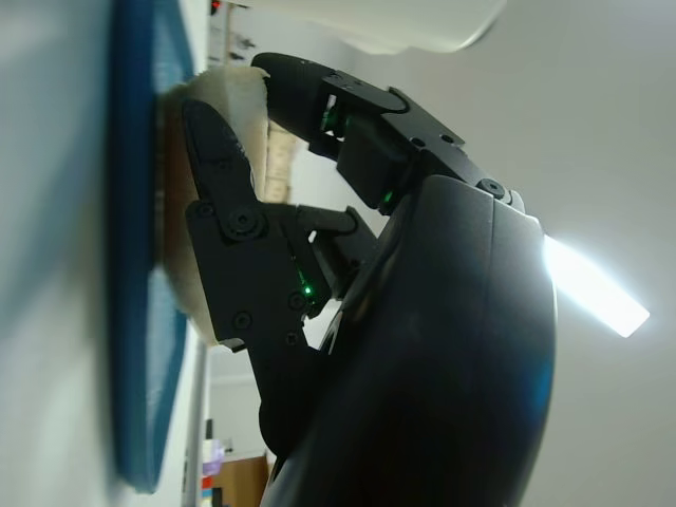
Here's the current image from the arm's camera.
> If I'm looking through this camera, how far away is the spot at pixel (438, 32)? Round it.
18 cm.
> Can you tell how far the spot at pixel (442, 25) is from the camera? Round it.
17 cm.
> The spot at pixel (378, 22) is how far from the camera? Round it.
17 cm.
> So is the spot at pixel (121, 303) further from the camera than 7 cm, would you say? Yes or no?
Yes.
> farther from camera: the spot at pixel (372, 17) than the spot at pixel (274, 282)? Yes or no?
Yes.
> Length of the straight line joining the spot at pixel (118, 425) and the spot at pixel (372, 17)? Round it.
25 cm.
